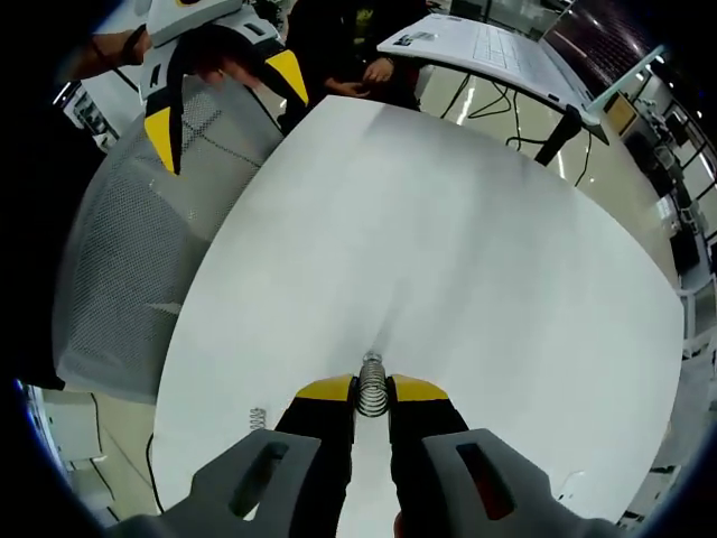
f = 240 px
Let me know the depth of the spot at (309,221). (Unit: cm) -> 24.9 cm.
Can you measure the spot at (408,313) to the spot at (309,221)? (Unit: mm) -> 141 mm.
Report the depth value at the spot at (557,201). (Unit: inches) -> 10.3 in.
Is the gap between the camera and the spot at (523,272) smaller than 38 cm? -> Yes.
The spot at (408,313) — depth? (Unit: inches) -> 8.6 in.
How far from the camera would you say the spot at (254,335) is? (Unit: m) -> 0.212 m.
